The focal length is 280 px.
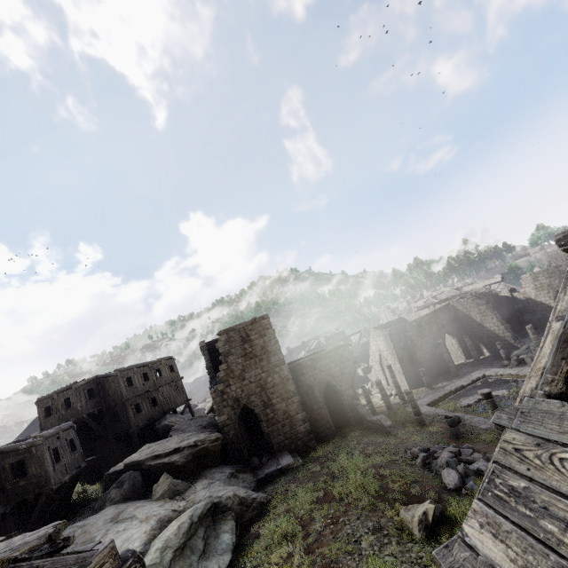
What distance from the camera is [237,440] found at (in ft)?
66.0

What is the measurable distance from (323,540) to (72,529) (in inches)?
497

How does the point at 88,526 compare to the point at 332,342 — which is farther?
the point at 332,342

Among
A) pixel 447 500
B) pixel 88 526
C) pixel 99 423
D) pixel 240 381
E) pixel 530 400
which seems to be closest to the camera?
pixel 530 400

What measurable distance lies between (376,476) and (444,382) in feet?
67.8

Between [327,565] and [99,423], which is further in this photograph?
[99,423]

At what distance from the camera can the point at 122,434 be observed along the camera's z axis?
2622 centimetres

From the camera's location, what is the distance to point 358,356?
48188 mm

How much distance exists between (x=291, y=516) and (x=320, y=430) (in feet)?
33.2

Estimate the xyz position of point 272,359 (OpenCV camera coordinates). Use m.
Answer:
(-0.86, 5.86, 21.94)

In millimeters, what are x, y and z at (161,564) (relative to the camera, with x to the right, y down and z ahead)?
(-4233, 9644, 9781)

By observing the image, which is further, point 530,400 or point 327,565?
point 327,565

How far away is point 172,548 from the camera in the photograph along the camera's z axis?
10.4 meters

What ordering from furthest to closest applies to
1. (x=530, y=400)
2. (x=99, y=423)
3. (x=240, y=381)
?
(x=99, y=423)
(x=240, y=381)
(x=530, y=400)

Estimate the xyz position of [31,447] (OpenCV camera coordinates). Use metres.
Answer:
(-14.85, 9.63, 16.70)

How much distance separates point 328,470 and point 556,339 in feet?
50.5

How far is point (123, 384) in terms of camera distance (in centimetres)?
2755

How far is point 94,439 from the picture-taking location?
26.7m

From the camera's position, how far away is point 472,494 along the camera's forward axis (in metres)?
11.7

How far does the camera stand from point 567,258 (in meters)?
58.0

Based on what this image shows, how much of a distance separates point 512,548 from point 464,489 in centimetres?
1225

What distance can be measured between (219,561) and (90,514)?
12.6 metres

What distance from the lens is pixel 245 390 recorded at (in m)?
21.1
